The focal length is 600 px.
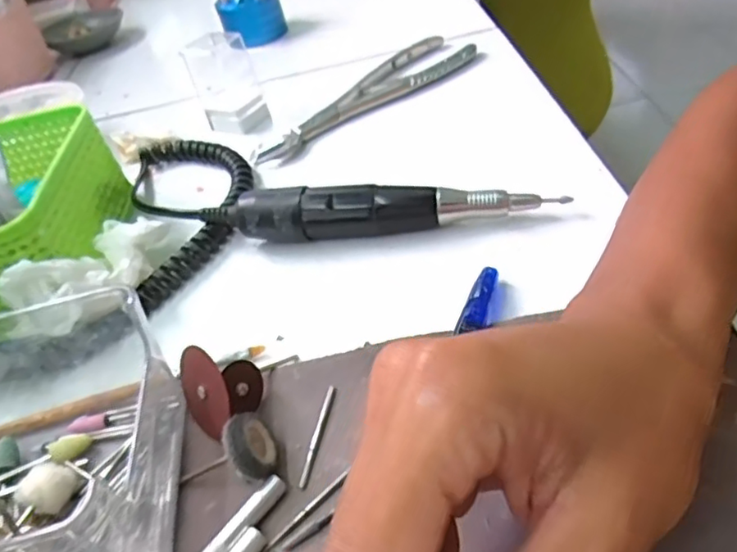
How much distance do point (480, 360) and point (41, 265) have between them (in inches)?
9.07

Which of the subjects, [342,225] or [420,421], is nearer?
[420,421]

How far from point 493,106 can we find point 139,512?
0.359m

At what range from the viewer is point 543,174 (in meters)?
0.391

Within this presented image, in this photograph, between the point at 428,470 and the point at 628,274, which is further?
the point at 628,274

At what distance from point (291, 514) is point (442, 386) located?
0.380 ft

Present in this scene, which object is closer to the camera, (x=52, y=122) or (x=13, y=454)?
(x=13, y=454)

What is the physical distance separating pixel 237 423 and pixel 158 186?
0.791 feet

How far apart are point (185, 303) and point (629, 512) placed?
245 millimetres

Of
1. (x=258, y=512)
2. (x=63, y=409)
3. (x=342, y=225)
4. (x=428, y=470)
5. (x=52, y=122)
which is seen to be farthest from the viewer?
(x=52, y=122)

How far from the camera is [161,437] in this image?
0.241 meters

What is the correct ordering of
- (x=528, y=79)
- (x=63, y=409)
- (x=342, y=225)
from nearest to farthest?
(x=63, y=409), (x=342, y=225), (x=528, y=79)

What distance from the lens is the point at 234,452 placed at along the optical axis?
21.6 centimetres

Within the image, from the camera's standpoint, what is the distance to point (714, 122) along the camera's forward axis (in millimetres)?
249

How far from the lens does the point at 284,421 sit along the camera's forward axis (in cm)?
24.6

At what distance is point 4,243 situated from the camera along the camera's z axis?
11.21 inches

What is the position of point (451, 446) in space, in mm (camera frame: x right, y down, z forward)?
(17, 34, 120)

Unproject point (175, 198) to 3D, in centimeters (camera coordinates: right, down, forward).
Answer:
(-12.3, -5.0, 39.9)

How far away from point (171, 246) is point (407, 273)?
0.476 feet

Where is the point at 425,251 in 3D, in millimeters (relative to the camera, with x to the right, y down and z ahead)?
(30, -13, 313)

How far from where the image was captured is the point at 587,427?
130mm

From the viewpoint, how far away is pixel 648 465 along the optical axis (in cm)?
13.1

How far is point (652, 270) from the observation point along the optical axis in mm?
186
